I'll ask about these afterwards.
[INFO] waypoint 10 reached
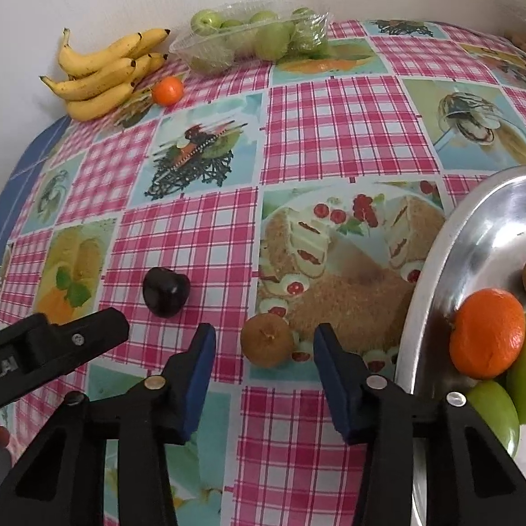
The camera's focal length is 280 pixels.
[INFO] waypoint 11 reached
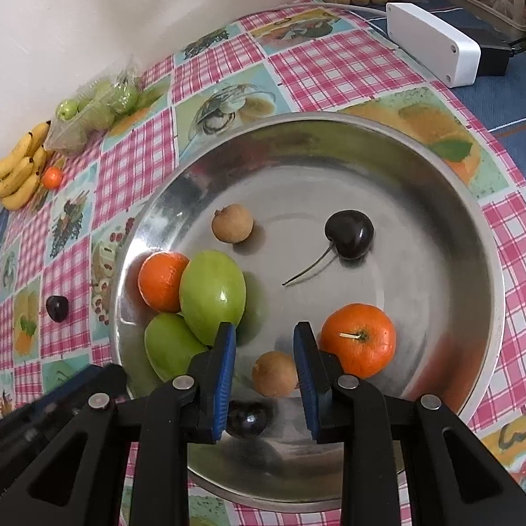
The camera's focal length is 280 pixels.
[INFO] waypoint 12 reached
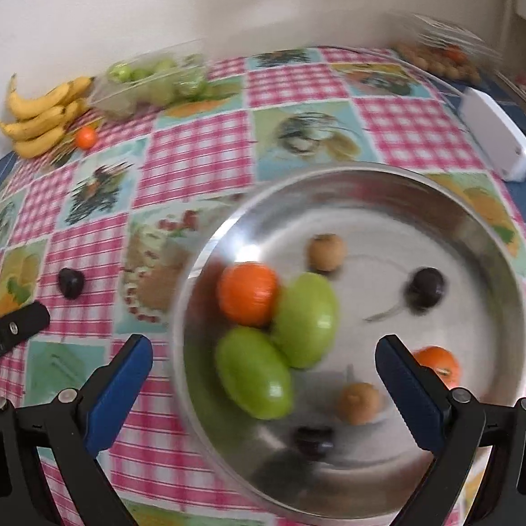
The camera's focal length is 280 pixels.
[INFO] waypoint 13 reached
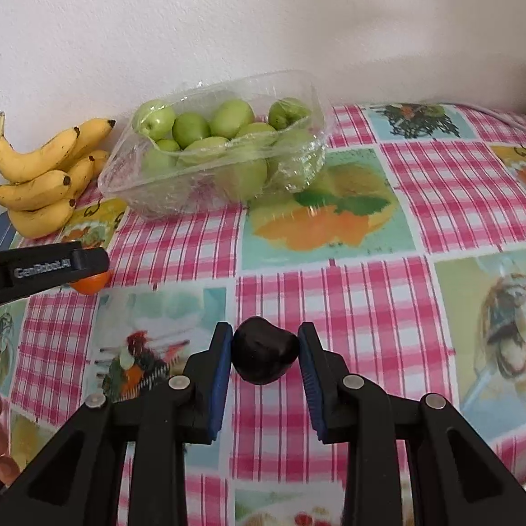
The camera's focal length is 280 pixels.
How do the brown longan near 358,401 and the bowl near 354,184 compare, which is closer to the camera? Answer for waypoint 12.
The brown longan
